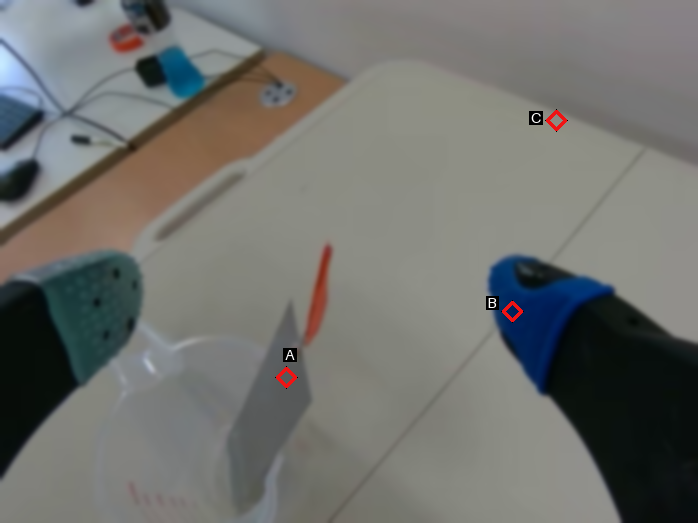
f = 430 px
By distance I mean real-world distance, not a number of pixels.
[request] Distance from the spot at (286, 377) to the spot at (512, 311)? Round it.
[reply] Roughly 10cm
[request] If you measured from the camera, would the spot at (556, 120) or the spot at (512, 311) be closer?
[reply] The spot at (512, 311)
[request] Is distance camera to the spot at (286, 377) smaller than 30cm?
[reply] Yes
